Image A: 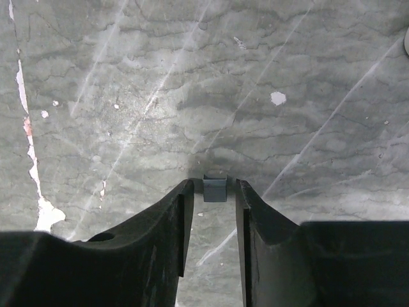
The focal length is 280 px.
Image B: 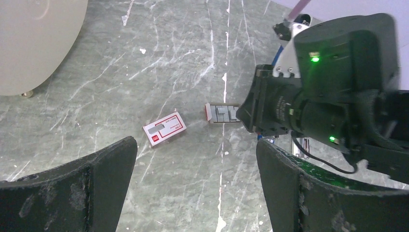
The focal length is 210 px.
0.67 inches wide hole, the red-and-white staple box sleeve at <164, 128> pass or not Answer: no
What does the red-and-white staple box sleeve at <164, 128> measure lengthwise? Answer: Best guess, 2.7 inches.
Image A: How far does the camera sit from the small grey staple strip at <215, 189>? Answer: Somewhere near 6.0 inches.
